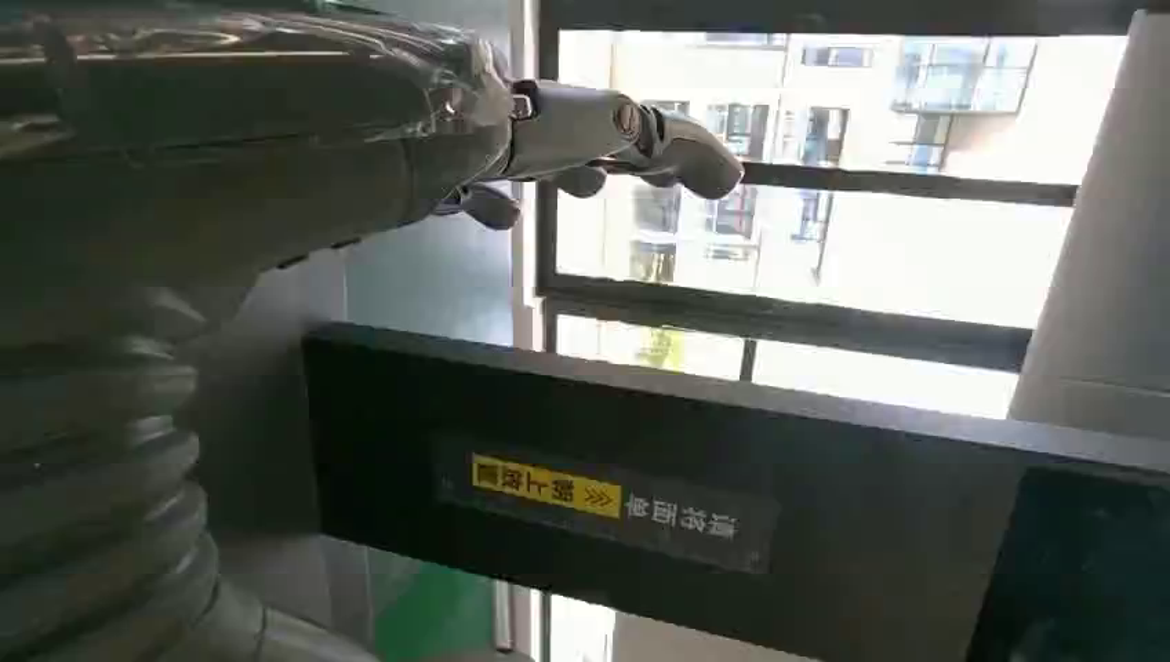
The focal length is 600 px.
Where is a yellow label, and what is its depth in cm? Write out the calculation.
Position in the image: (566, 490)
Edge pixels: (472, 469), (620, 502)
Size in the image = sqrt((620 - 472)^2 + (502 - 469)^2) = 152 px
Actual size ≈ 8.9 cm
Distance from the camera = focal length * actual size / size in the image = 600 * 8.9 / 152 = 35.1 cm
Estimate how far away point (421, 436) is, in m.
0.350
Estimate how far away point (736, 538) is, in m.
0.300
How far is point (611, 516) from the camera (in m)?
0.321
